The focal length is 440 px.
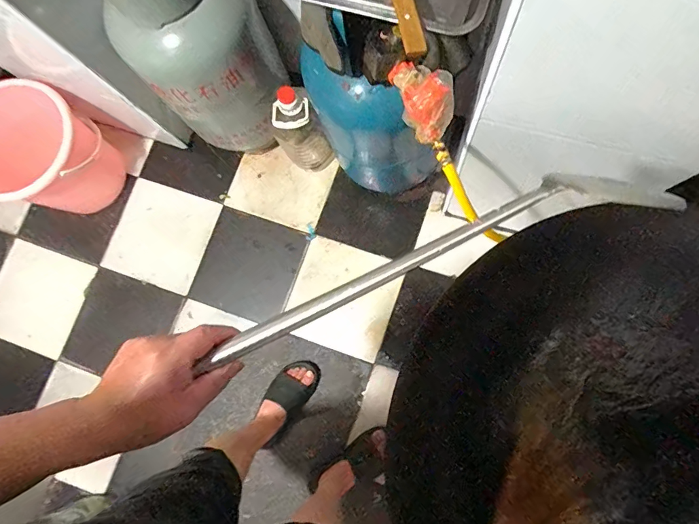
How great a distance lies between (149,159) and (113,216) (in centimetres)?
22.5

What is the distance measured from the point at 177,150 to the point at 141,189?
164 mm

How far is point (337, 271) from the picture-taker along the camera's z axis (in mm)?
1287

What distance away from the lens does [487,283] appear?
3.930 ft

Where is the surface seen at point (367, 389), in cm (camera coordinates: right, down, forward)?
(5.2, 35.7, 122.2)

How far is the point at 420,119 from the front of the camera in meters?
0.69

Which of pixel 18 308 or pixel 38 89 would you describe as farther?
pixel 18 308

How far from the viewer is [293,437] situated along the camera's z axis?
48.50 inches

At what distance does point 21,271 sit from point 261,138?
893 mm

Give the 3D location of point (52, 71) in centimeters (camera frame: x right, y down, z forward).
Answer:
(-78.6, -50.8, 122.6)

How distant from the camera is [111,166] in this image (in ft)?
5.37

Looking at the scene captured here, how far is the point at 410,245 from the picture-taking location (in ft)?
4.31

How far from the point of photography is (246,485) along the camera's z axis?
1.20 metres

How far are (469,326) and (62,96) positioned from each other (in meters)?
1.33

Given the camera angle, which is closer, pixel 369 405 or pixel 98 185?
pixel 369 405

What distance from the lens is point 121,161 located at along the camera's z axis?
1633 mm

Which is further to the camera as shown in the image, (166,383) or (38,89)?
(38,89)

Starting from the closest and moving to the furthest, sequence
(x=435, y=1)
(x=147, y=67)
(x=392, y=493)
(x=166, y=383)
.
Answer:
(x=166, y=383)
(x=435, y=1)
(x=147, y=67)
(x=392, y=493)

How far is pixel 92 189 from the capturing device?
167.6 cm

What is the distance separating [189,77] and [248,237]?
47.0 cm

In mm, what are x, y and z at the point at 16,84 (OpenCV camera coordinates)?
(-867, -465, 1211)

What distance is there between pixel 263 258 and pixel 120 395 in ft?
3.31

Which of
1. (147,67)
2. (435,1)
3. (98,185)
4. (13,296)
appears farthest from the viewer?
(98,185)
